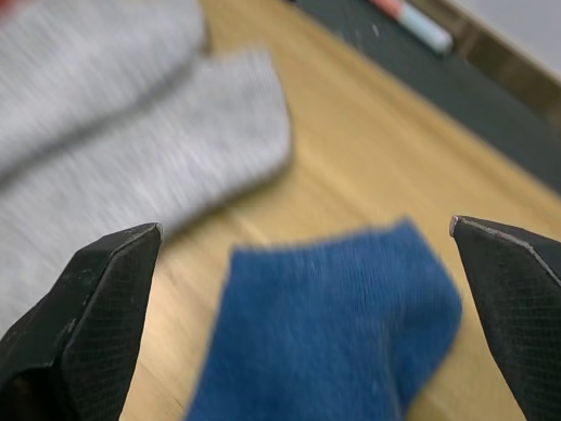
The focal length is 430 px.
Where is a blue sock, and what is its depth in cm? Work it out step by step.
Location: (327, 342)
Opposite edges: (213, 335), (455, 335)
Apparent size = 455 − 213 = 242 px
True size ≈ 8.9 cm
Depth = focal length × true size / apparent size = 430 × 8.9 / 242 = 15.8 cm
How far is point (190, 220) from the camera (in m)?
0.179
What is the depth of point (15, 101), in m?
0.191
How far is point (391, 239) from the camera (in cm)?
16.9
